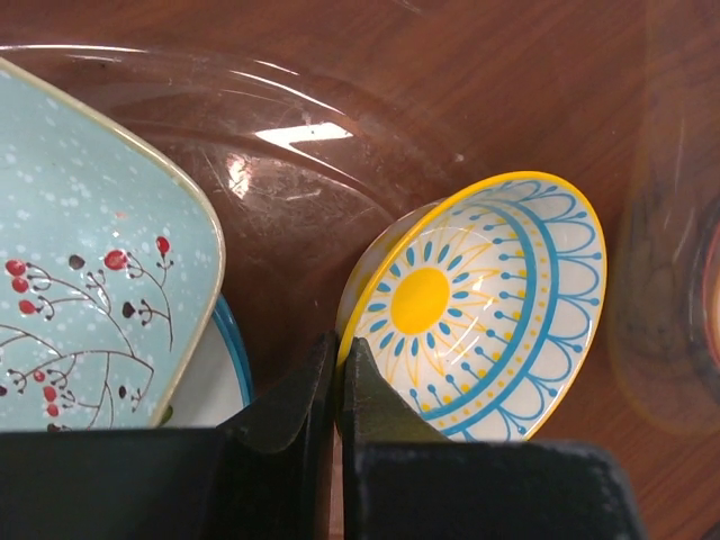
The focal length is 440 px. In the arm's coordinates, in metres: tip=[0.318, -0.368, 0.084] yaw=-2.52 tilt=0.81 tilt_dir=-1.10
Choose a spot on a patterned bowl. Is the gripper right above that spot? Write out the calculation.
Patterned bowl: at (476, 309)
Spot straight below the gripper: (326, 318)
Offset right in the image ~ 0.066 m
Offset up in the image ~ 0.007 m
Image right, in the arm's axes = (cos(yaw), sin(yaw)) = (cos(-2.52), sin(-2.52)) = (-0.813, -0.582)
Image up, in the arm's axes = (-sin(yaw), cos(yaw)) = (0.582, -0.813)
Move = offset right * image right + offset up * image up = 0.066 * (-0.813, -0.582) + 0.007 * (0.582, -0.813) = (-0.050, -0.044) m
Target = tip + move = (0.318, -0.368) + (-0.050, -0.044) = (0.268, -0.412) m
Distance to move = sqrt((-0.050)**2 + (-0.044)**2) = 0.067 m
Lined up (within 0.02 m)? 0.067 >= 0.02, so no
